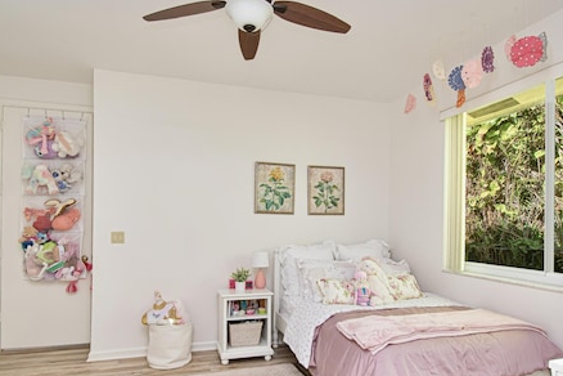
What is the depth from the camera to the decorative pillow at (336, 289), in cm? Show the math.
Opposite edges: (318, 289), (354, 289)
True size across the line of sight ≈ 30.3 cm
Size in pixels = 354 − 318 = 36 px
Focal length ≈ 360 px
Depth = focal length × true size / size in pixels = 360 × 30.3 / 36 = 303.0 cm
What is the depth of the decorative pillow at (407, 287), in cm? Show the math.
Opposite edges: (390, 286), (419, 286)
True size across the line of sight ≈ 25.8 cm
Size in pixels = 419 − 390 = 29 px
Depth = focal length × true size / size in pixels = 360 × 25.8 / 29 = 320.3 cm
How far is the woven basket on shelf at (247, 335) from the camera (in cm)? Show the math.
Opposite edges: (228, 332), (261, 332)
True size across the line of sight ≈ 32.0 cm
Size in pixels = 261 − 228 = 33 px
Depth = focal length × true size / size in pixels = 360 × 32.0 / 33 = 349.1 cm
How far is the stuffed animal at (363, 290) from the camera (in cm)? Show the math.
Opposite edges: (360, 270), (363, 306)
True size across the line of sight ≈ 30.5 cm
Size in pixels = √((363 − 360)² + (306 − 270)²) = 36 px
Depth = focal length × true size / size in pixels = 360 × 30.5 / 36 = 305.0 cm
